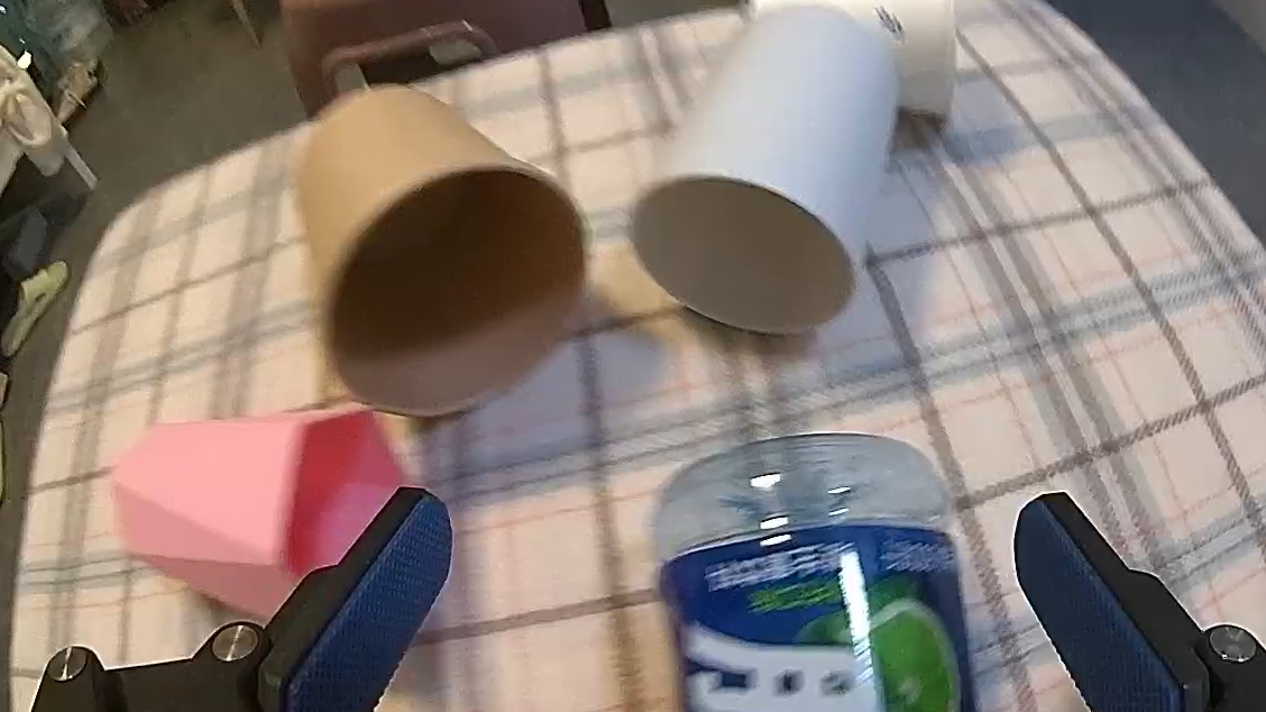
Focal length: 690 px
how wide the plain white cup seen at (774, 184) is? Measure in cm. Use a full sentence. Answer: To grasp the plain white cup seen at (774, 184), the gripper must open about 6.3 cm.
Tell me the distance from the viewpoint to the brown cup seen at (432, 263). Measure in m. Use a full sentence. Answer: The depth of the brown cup seen at (432, 263) is 0.252 m.
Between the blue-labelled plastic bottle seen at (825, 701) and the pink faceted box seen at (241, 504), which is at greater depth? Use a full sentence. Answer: Between the blue-labelled plastic bottle seen at (825, 701) and the pink faceted box seen at (241, 504), the more distant from the lens is the pink faceted box.
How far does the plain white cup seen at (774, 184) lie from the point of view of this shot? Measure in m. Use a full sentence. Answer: Looking through the camera, the plain white cup seen at (774, 184) is about 0.175 m away.
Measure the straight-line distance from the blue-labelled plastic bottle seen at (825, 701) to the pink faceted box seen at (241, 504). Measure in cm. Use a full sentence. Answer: The distance separating the blue-labelled plastic bottle seen at (825, 701) and the pink faceted box seen at (241, 504) is roughly 14.4 cm.
